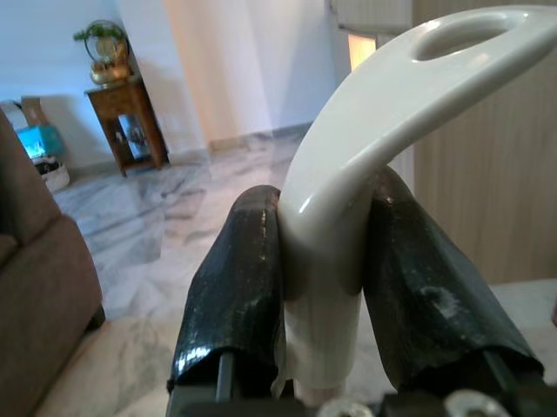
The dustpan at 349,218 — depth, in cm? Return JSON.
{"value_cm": 6.7}
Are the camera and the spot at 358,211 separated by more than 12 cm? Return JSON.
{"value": false}
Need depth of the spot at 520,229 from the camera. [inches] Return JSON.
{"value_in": 39.3}
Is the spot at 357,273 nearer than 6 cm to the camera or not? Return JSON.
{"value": false}
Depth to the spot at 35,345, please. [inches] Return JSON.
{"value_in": 36.9}
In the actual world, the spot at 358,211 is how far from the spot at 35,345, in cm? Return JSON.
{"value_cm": 115.4}
